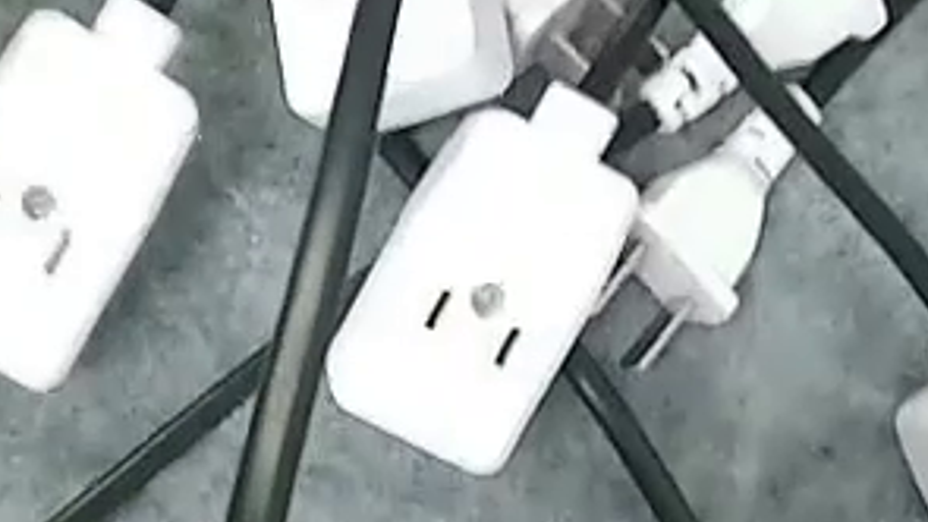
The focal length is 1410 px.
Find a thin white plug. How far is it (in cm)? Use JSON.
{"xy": [464, 325], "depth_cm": 21.5}
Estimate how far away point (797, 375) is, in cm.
24.4
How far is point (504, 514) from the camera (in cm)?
24.2
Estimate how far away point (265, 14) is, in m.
0.231
